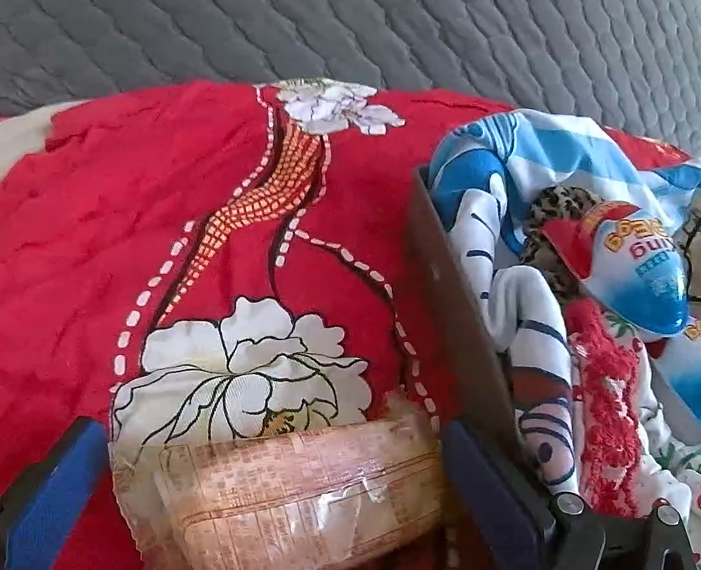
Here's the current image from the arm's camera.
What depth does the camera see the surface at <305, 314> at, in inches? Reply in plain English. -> The surface at <305, 314> lies at roughly 6.0 inches from the camera.
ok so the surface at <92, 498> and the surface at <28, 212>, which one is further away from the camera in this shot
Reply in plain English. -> Of the surface at <92, 498> and the surface at <28, 212>, the one sitting further away is the surface at <28, 212>.
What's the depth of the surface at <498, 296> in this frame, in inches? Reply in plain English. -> Looking through the camera, the surface at <498, 296> is about 5.0 inches away.
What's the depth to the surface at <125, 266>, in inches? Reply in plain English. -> The distance between the lens and the surface at <125, 266> is 5.5 inches.
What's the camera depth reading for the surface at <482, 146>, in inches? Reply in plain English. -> In camera coordinates, the surface at <482, 146> has a depth of 6.9 inches.
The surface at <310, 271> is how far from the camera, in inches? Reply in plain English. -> The depth of the surface at <310, 271> is 6.6 inches.
